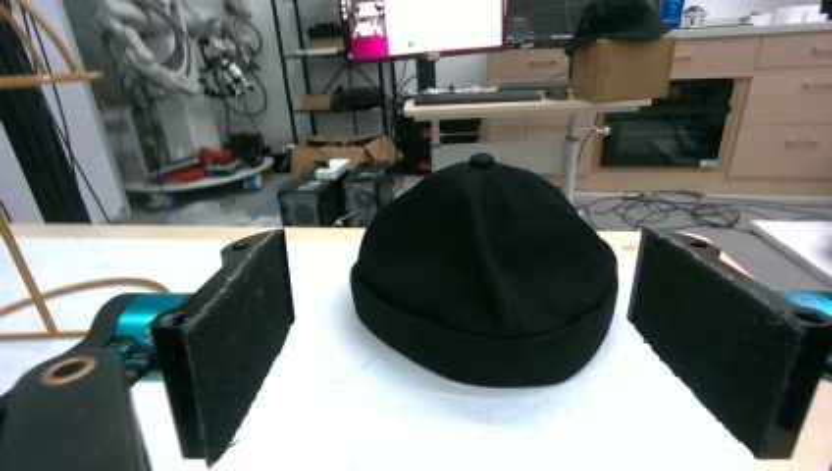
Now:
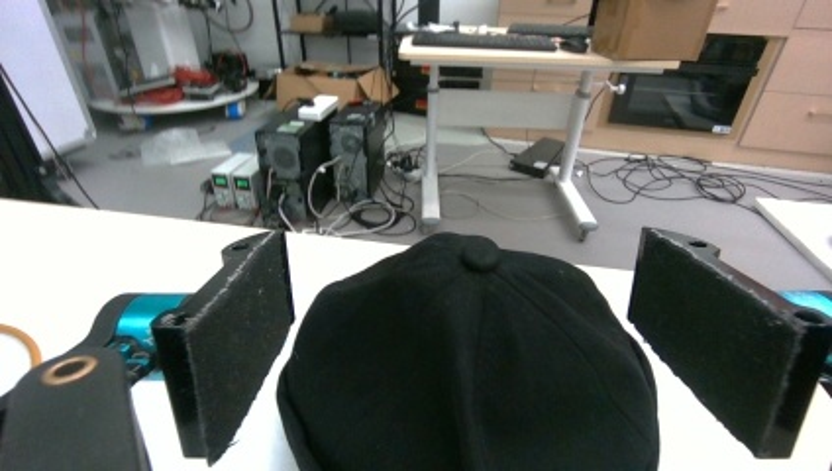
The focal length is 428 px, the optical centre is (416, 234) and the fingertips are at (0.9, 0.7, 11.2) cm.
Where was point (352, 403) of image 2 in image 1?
[404, 266]
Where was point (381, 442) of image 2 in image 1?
[427, 280]
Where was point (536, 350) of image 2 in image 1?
[522, 208]
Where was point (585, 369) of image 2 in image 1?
[556, 222]
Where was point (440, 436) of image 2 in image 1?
[466, 264]
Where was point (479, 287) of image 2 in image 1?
[482, 174]
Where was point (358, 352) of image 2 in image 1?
[404, 236]
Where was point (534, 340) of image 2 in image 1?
[520, 203]
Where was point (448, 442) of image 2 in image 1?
[471, 266]
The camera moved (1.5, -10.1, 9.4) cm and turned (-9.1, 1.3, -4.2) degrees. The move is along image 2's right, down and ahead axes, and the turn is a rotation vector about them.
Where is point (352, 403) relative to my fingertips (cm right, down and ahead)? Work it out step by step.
In image 1: (404, 266)
Lens distortion: small
Corrected for the turn = (404, 266) rotated by (9.1, -1.3, 4.2) degrees = (394, 197)
Parallax in y = 197 - 403 = -206 px
Pixels from centre = 197 - 234 = -37 px
Depth = (focal length × move down - pixels from centre × move ahead) / parallax = (428 × (-10.1) - (-37) × 9.4) / (-206) = (-4322.8 - (-347.8)) / (-206) = -3975 / (-206) = 19.3 cm
Right of the camera = (x - centre x) × depth / focal length = (352 - 416) × 19.3 / 428 = -2.9 cm
Down from the camera = (y - centre y) × depth / focal length = (403 - 234) × 19.3 / 428 = 7.6 cm
From the fingertips = (right, down, depth) - fingertips = (-2.9, 7.6, 19.3) - (0.9, 0.7, 11.2) = (-3.8, 6.9, 8.1) cm
Would the fingertips close on that exact spot? no
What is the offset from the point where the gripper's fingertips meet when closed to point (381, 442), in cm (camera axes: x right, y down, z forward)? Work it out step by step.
In image 1: (427, 280)
Lens distortion: small
Corrected for the turn = (427, 280) rotated by (9.1, -1.3, 4.2) degrees = (416, 212)
Parallax in y = 212 - 442 = -230 px
Pixels from centre = 212 - 234 = -22 px
Depth = (focal length × move down - pixels from centre × move ahead) / parallax = (428 × (-10.1) - (-22) × 9.4) / (-230) = (-4322.8 - (-206.8)) / (-230) = -4116 / (-230) = 17.9 cm
Right of the camera = (x - centre x) × depth / focal length = (381 - 416) × 17.9 / 428 = -1.5 cm
Down from the camera = (y - centre y) × depth / focal length = (442 - 234) × 17.9 / 428 = 8.7 cm
From the fingertips = (right, down, depth) - fingertips = (-1.5, 8.7, 17.9) - (0.9, 0.7, 11.2) = (-2.4, 8.0, 6.7) cm
Would the fingertips close on that exact spot? no
